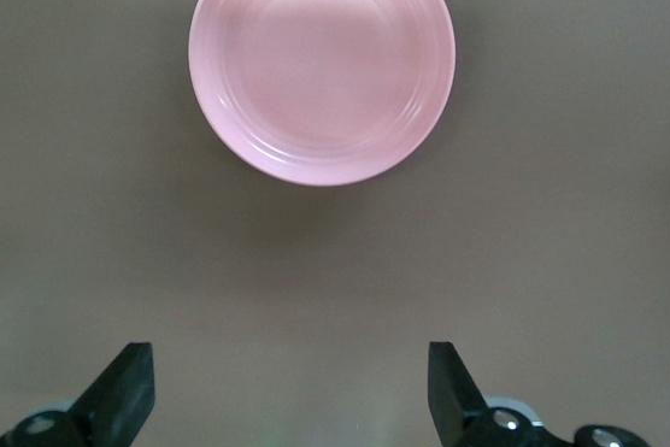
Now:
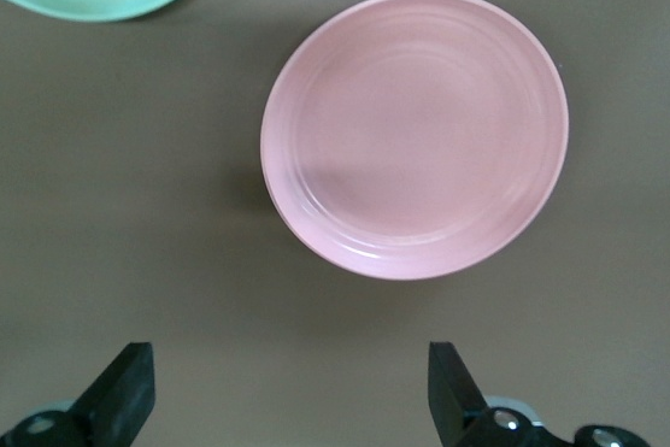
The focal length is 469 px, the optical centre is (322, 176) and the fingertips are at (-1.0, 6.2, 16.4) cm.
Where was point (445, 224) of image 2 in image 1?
[361, 138]
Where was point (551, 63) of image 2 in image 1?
out of view
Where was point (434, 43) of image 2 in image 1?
out of view
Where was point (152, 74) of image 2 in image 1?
[98, 1]
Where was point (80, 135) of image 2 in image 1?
[42, 58]
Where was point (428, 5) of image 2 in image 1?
out of view
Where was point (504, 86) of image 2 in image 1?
[400, 7]
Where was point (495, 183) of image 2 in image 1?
[402, 97]
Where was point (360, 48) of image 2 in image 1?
out of view
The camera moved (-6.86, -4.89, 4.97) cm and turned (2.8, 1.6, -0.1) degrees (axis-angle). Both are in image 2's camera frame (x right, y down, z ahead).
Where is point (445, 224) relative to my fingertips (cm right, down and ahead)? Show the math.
Match in image 1: (361, 138)
Lens distortion: small
Without the rotation = (361, 138) rotated by (-2.8, -1.6, 0.1) degrees = (348, 161)
Shift in x = 348 - 445 = -97 px
Pixels from centre = 348 - 322 = 26 px
Depth = (focal length * move right - pixels from centre * move ahead) / shift = (469 * (-6.86) - 26 * 4.97) / (-97) = (-3217.34 - 129.22) / (-97) = -3346.56 / (-97) = 34.5 cm
Right of the camera = (x - centre x) * depth / focal length = (445 - 322) * 34.5 / 469 = 9.0 cm
Down from the camera = (y - centre y) * depth / focal length = (224 - 176) * 34.5 / 469 = 3.5 cm
Offset = (right, down, depth) - fingertips = (9.0, 3.5, 34.5) - (-1.0, 6.2, 16.4) = (10.0, -2.7, 18.1) cm
Would closing now pinch that exact spot? no
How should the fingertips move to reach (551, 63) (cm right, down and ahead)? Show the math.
Match in image 1: out of view, so can't triangulate
Depth by eye ≈ 28.1 cm
Right of the camera ≈ 13.9 cm
Down from the camera ≈ -6.8 cm
Offset = (right, down, depth) - fingertips = (13.9, -6.8, 28.1) - (-1.0, 6.2, 16.4) = (14.9, -13.0, 11.7) cm
Would closing now pinch that exact spot? no
